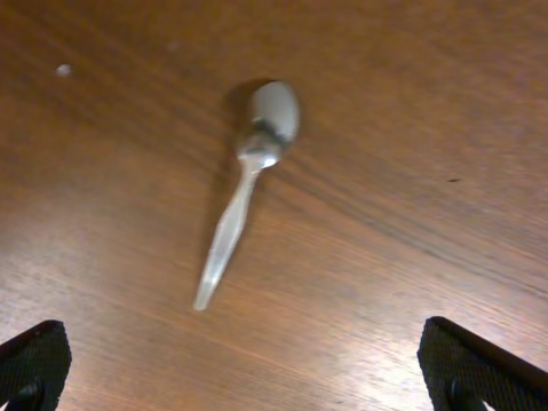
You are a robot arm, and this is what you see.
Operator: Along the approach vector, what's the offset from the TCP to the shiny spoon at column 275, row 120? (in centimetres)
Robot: 11 cm
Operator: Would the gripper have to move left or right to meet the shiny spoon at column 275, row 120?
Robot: right
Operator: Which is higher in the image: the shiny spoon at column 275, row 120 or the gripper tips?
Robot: the shiny spoon at column 275, row 120
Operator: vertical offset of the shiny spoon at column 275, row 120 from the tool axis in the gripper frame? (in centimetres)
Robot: up by 3 cm
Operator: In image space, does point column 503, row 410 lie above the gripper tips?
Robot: no
